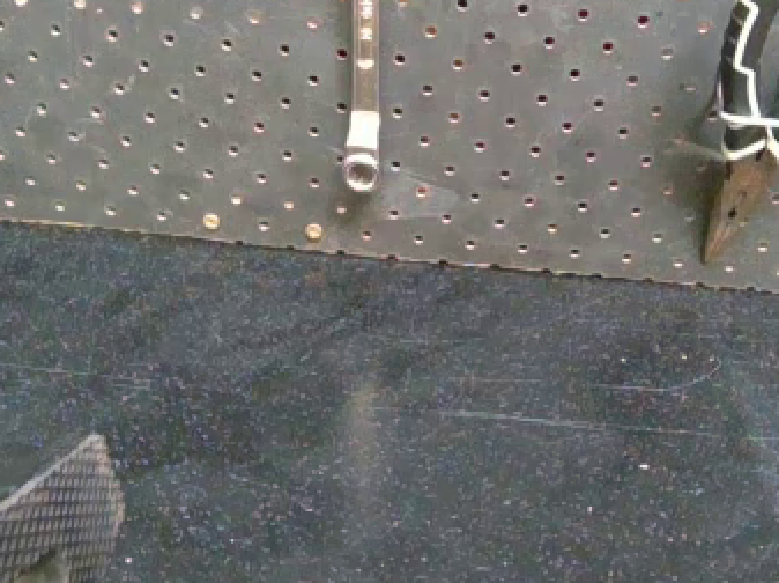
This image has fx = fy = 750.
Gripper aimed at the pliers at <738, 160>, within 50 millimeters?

no

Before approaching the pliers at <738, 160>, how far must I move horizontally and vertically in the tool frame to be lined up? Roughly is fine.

right: 11 centimeters; down: 5 centimeters

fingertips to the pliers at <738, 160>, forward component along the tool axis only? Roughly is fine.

23 centimeters

